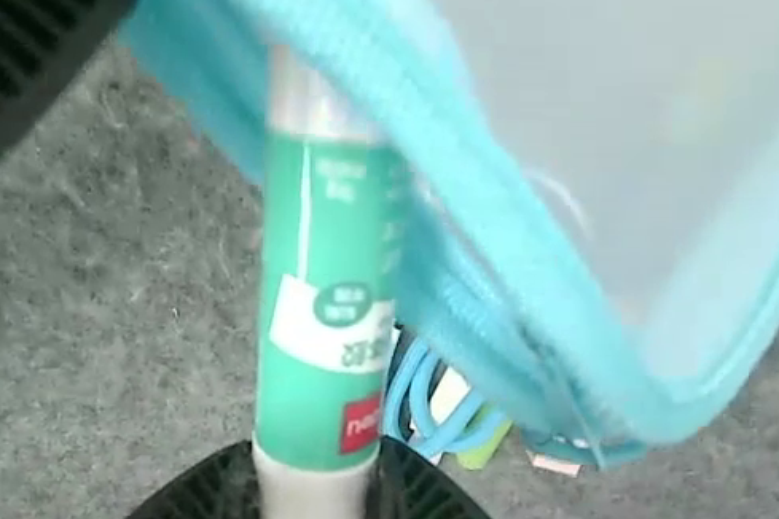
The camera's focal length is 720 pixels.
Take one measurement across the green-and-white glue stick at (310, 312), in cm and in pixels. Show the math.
Physical size ≈ 2.1 cm
Edges: (260, 310), (392, 316)
Size in the image = √((392 - 260)² + (316 - 310)²) = 132 px
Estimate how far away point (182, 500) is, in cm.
11.1
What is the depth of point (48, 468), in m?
0.24
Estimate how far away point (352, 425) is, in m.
0.12
